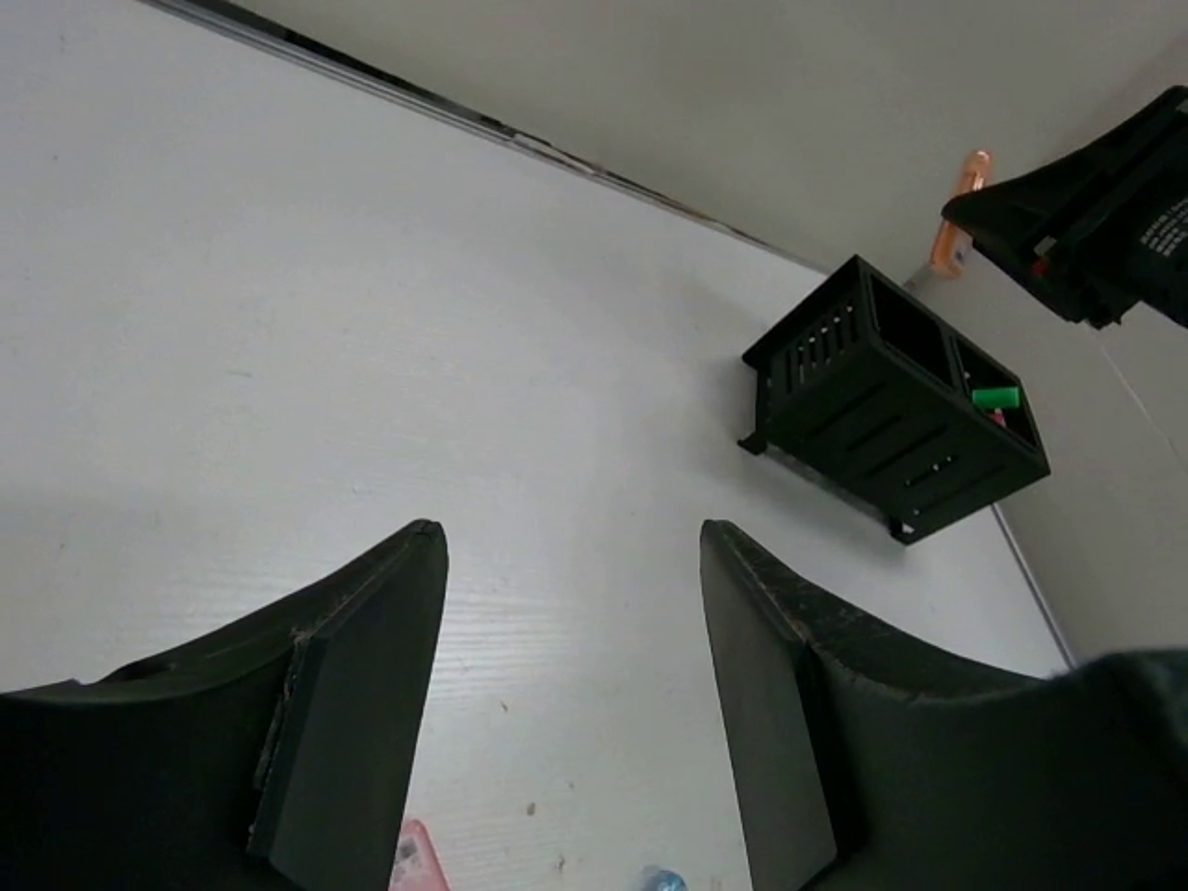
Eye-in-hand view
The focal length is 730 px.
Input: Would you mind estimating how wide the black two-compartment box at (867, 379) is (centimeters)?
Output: Just about 14 centimeters.
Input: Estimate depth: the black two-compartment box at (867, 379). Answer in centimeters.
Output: Approximately 49 centimeters.
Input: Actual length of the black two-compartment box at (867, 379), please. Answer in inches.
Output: Best guess, 8 inches.
